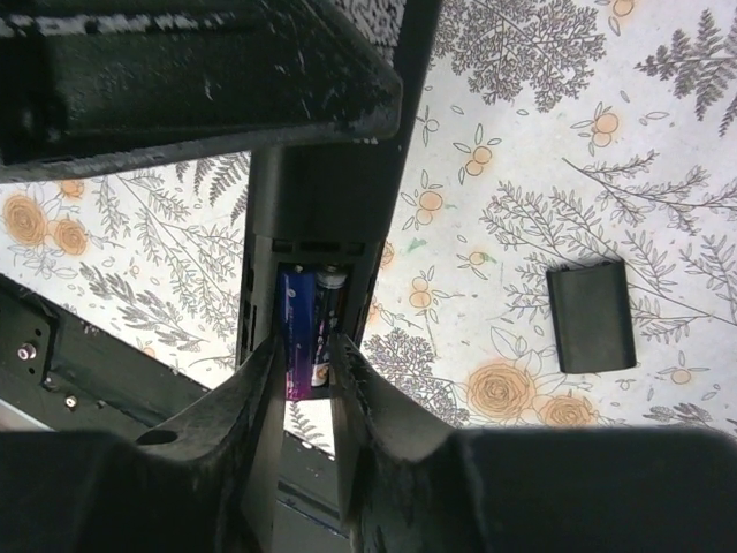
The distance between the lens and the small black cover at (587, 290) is 0.27 m.
